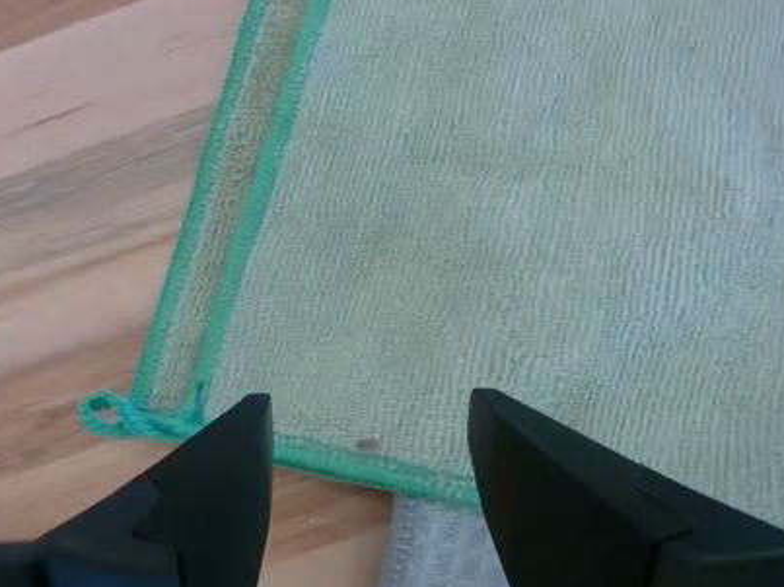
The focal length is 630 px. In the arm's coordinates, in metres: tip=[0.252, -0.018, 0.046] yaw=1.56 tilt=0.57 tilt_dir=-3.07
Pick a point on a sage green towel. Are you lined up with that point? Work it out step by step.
Sage green towel: at (578, 199)
Spot straight below the gripper: (362, 429)
Offset right in the picture ~ 0.061 m
Offset up in the picture ~ 0.062 m
Picture right, in the arm's axes = (cos(yaw), sin(yaw)) = (cos(1.56), sin(1.56)) = (0.011, 1.000)
Picture up, in the arm's axes = (-sin(yaw), cos(yaw)) = (-1.000, 0.011)
Move = offset right * picture right + offset up * picture up = 0.061 * (0.011, 1.000) + 0.062 * (-1.000, 0.011) = (-0.061, 0.062) m
New position = tip + move = (0.252, -0.018) + (-0.061, 0.062) = (0.191, 0.044) m
Length of the move = sqrt((-0.061)**2 + 0.062**2) = 0.087 m
Lined up (within 0.02 m)? 0.087 >= 0.02, so no
